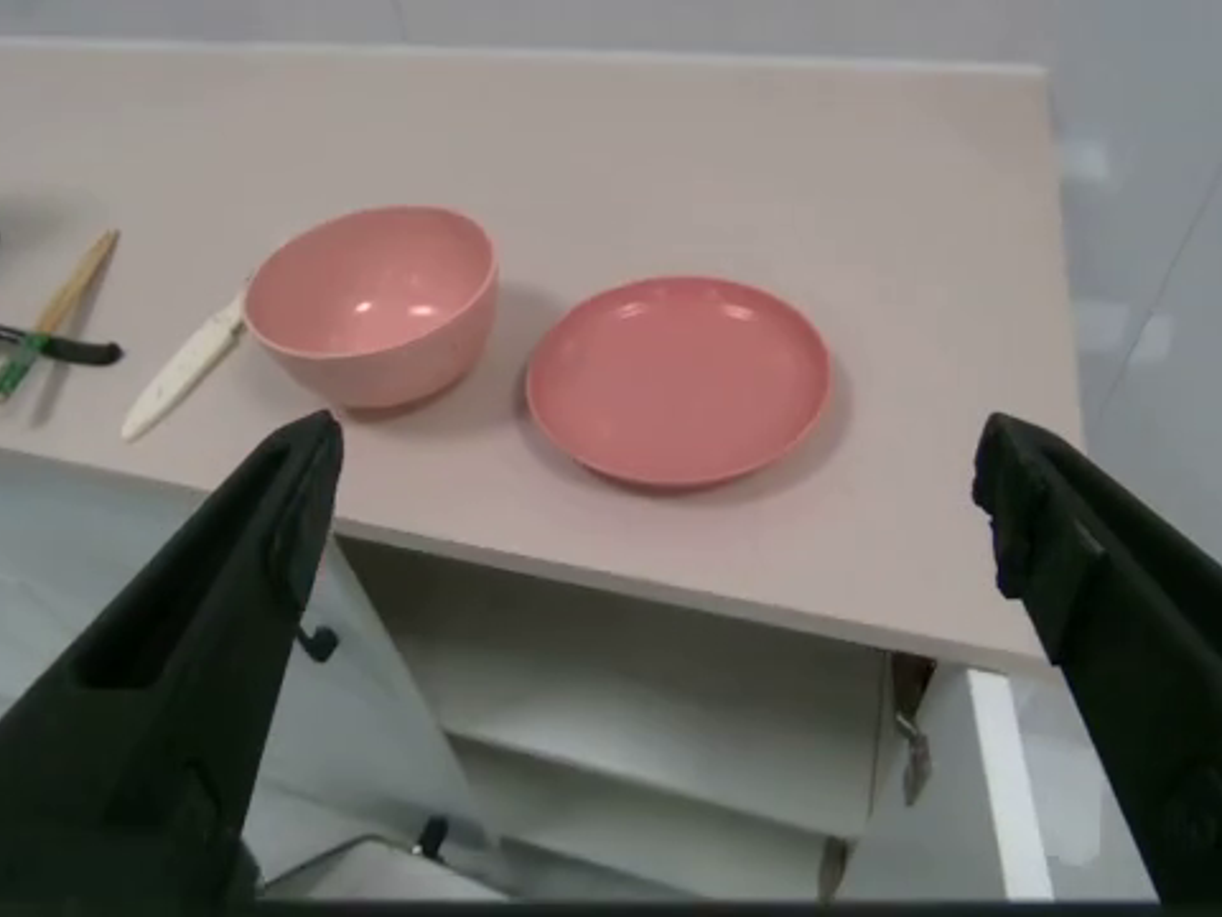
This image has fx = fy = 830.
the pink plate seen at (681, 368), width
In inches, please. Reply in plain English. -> The pink plate seen at (681, 368) is approximately 6.6 in in width.
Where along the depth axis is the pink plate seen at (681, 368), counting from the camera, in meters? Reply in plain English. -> The pink plate seen at (681, 368) lies at roughly 0.487 m from the camera.
